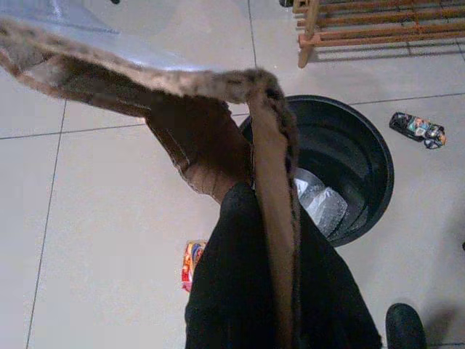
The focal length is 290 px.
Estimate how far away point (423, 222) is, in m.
0.636
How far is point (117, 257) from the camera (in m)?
0.671
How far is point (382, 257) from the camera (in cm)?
62.1
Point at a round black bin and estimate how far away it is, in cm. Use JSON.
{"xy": [344, 150], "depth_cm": 54.3}
